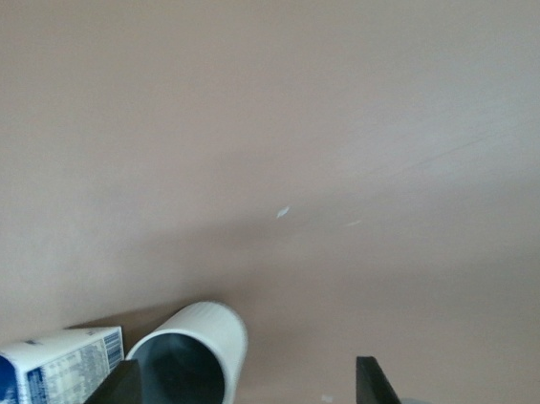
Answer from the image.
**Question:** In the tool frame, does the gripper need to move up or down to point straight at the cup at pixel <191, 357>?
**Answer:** down

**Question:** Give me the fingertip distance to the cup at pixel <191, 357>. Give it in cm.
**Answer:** 19.5

